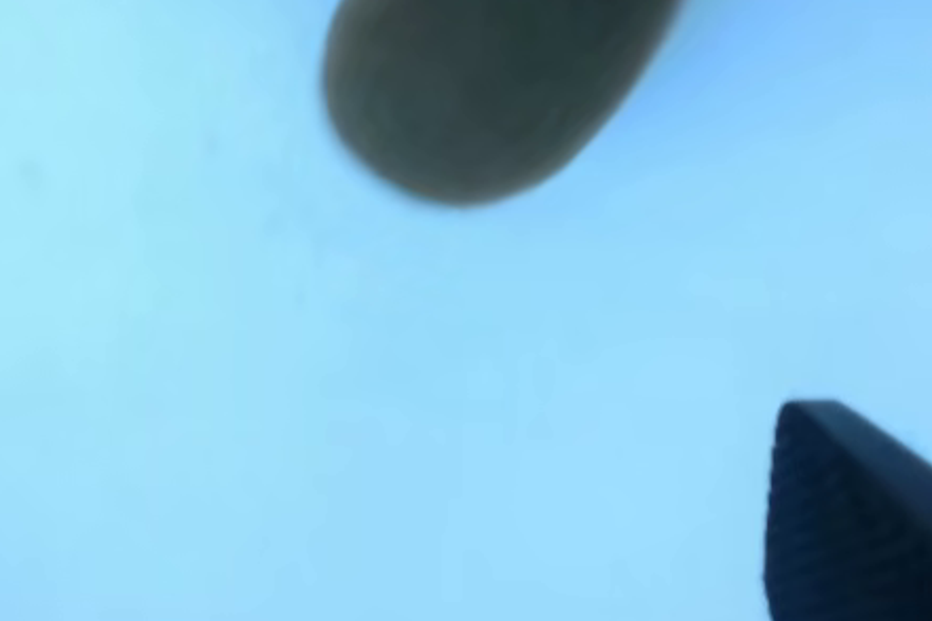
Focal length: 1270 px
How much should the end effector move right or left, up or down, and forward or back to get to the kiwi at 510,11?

2.7cm to the right, 1.3cm up and 11.1cm forward

